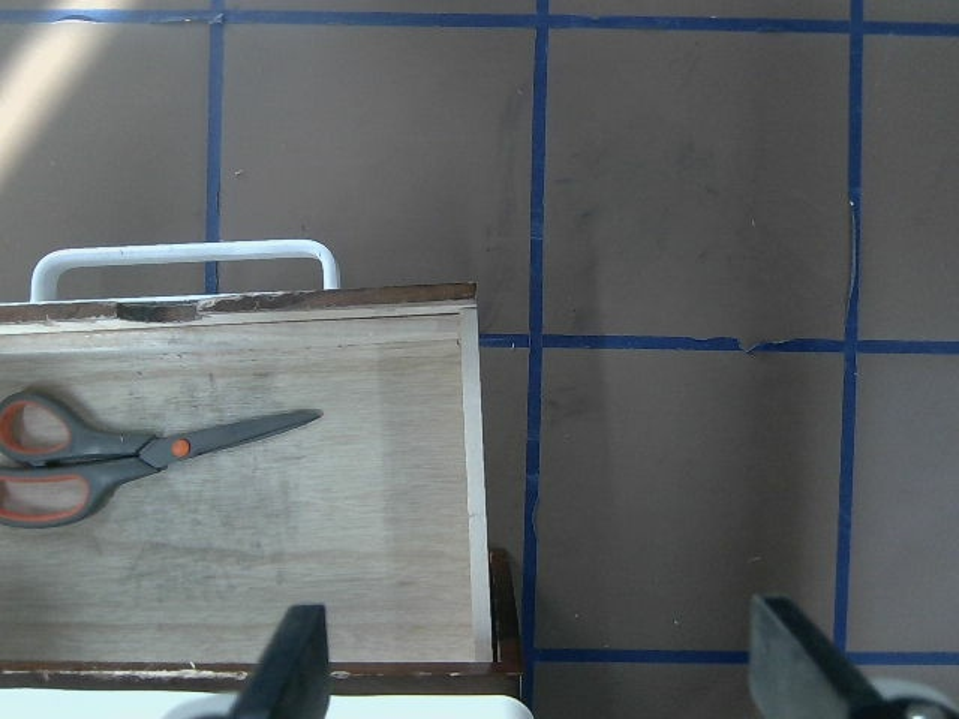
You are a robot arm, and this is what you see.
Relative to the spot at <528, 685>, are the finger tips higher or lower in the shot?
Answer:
higher
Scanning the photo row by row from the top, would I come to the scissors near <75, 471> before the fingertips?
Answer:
yes
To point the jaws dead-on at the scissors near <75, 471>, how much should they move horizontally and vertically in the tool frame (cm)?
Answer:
left 24.2 centimetres, down 2.7 centimetres
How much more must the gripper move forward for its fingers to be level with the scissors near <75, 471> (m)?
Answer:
0.225 metres
